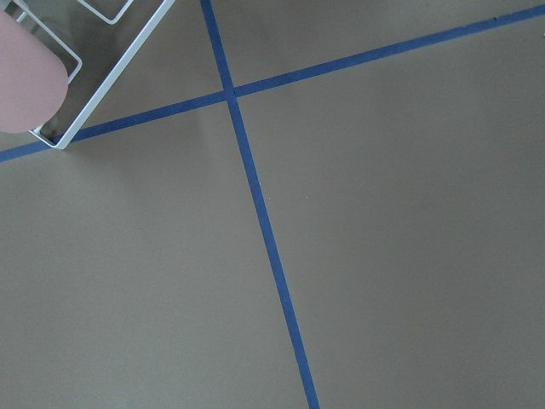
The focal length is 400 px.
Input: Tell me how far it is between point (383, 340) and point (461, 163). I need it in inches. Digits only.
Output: 7.3
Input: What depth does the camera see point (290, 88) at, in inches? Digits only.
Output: 14.9
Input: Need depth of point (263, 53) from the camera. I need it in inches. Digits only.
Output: 14.9
